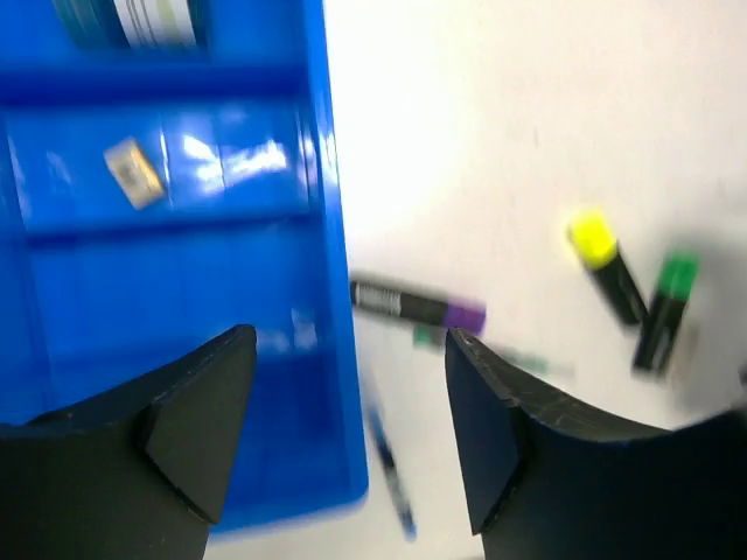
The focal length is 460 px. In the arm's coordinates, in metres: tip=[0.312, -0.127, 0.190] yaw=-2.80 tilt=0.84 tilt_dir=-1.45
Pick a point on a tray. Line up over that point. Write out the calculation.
Tray: pixel (332, 221)
Spot straight below the gripper: (301, 290)
Gap right in the picture ≈ 0.009 m
Gap up in the picture ≈ 0.043 m
Picture right, in the arm's axes = (cos(yaw), sin(yaw)) = (cos(-2.80), sin(-2.80)) = (-0.942, -0.335)
Picture up, in the arm's axes = (-sin(yaw), cos(yaw)) = (0.335, -0.942)
Move = gap right × picture right + gap up × picture up = 0.009 × (-0.942, -0.335) + 0.043 × (0.335, -0.942) = (0.006, -0.044) m
Target = tip + move = (0.312, -0.127) + (0.006, -0.044) = (0.318, -0.171) m
Length of the move = √(0.006² + (-0.044)²) = 0.044 m
Lined up already (within 0.02 m)? 0.044 ≥ 0.02, so no
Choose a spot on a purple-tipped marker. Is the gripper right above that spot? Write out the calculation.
Purple-tipped marker: pixel (414, 308)
Spot straight below the gripper: (301, 290)
Gap right in the picture ≈ 0.079 m
Gap up in the picture ≈ -0.014 m
Picture right, in the arm's axes = (cos(yaw), sin(yaw)) = (cos(-2.80), sin(-2.80)) = (-0.942, -0.335)
Picture up, in the arm's axes = (-sin(yaw), cos(yaw)) = (0.335, -0.942)
Move = gap right × picture right + gap up × picture up = 0.079 × (-0.942, -0.335) + (-0.014) × (0.335, -0.942) = (-0.079, -0.013) m
Target = tip + move = (0.312, -0.127) + (-0.079, -0.013) = (0.233, -0.140) m
Length of the move = √((-0.079)² + (-0.013)²) = 0.080 m
Lined up (within 0.02 m)? 0.080 ≥ 0.02, so no
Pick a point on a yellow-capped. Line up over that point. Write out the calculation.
Yellow-capped: pixel (604, 259)
Spot straight below the gripper: (301, 290)
Gap right in the picture ≈ 0.232 m
Gap up in the picture ≈ 0.020 m
Picture right, in the arm's axes = (cos(yaw), sin(yaw)) = (cos(-2.80), sin(-2.80)) = (-0.942, -0.335)
Picture up, in the arm's axes = (-sin(yaw), cos(yaw)) = (0.335, -0.942)
Move = gap right × picture right + gap up × picture up = 0.232 × (-0.942, -0.335) + 0.020 × (0.335, -0.942) = (-0.212, -0.097) m
Target = tip + move = (0.312, -0.127) + (-0.212, -0.097) = (0.100, -0.224) m
Length of the move = √((-0.212)² + (-0.097)²) = 0.233 m
Lined up already (within 0.02 m)? 0.233 ≥ 0.02, so no
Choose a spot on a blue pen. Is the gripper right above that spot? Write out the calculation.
Blue pen: pixel (392, 484)
Spot straight below the gripper: (301, 290)
Gap right in the picture ≈ 0.067 m
Gap up in the picture ≈ -0.151 m
Picture right, in the arm's axes = (cos(yaw), sin(yaw)) = (cos(-2.80), sin(-2.80)) = (-0.942, -0.335)
Picture up, in the arm's axes = (-sin(yaw), cos(yaw)) = (0.335, -0.942)
Move = gap right × picture right + gap up × picture up = 0.067 × (-0.942, -0.335) + (-0.151) × (0.335, -0.942) = (-0.114, 0.120) m
Target = tip + move = (0.312, -0.127) + (-0.114, 0.120) = (0.198, -0.007) m
Length of the move = √((-0.114)² + 0.120²) = 0.166 m
Lined up (within 0.02 m)? 0.166 ≥ 0.02, so no
